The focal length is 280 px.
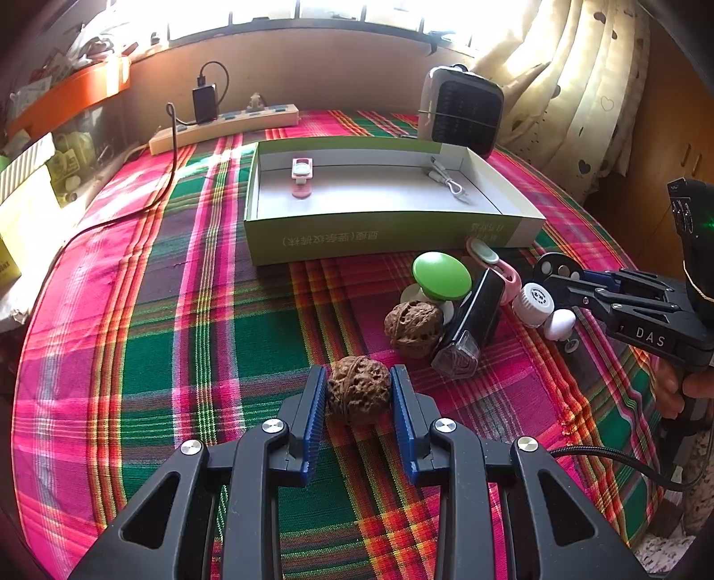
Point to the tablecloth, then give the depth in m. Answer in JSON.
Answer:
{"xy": [156, 321], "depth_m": 0.136}

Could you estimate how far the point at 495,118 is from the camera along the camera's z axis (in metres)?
0.279

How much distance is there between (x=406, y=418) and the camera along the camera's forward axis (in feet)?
0.273

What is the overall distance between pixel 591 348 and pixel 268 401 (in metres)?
0.230

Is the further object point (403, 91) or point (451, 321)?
point (403, 91)

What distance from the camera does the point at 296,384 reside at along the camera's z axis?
0.127 meters

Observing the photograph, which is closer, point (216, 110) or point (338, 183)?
point (338, 183)

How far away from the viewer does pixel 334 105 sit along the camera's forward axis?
1.609ft

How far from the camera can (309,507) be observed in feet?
0.301

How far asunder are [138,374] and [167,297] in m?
0.054

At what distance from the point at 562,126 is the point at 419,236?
77.7 centimetres

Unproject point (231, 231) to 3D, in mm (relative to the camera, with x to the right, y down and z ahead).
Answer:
(-96, -54, 189)

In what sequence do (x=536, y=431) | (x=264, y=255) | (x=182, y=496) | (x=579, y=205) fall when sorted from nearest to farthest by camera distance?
(x=182, y=496)
(x=536, y=431)
(x=264, y=255)
(x=579, y=205)

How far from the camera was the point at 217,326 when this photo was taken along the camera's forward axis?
0.461ft

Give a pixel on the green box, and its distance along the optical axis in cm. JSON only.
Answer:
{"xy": [357, 234], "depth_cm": 16.7}

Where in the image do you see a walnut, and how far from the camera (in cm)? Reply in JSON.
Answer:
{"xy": [358, 389], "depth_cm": 10.3}

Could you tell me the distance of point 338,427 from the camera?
116mm

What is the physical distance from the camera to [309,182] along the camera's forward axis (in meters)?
0.239

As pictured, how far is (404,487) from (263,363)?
9.0 centimetres

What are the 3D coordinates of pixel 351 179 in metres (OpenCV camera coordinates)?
(-0.005, -0.121, 0.250)
